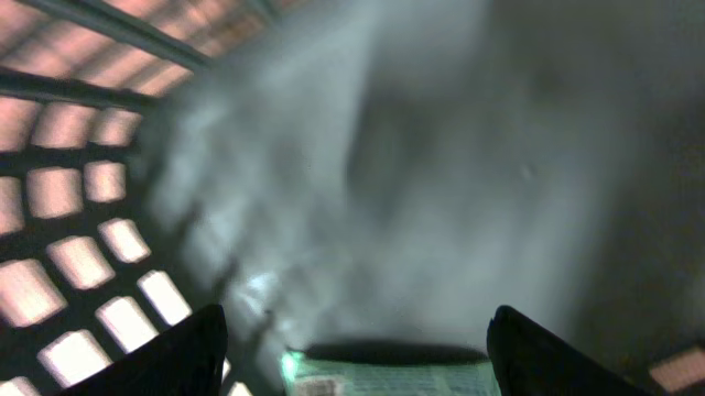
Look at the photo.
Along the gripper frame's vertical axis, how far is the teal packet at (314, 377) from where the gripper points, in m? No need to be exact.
Shift 0.09 meters down.
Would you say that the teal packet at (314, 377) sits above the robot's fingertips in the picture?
No.
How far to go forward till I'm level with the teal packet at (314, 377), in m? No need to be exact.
Roughly 0.05 meters ahead of the tips.
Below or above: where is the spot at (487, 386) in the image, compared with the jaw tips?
In the image, the spot at (487, 386) is below the jaw tips.
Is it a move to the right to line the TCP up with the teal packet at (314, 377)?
No
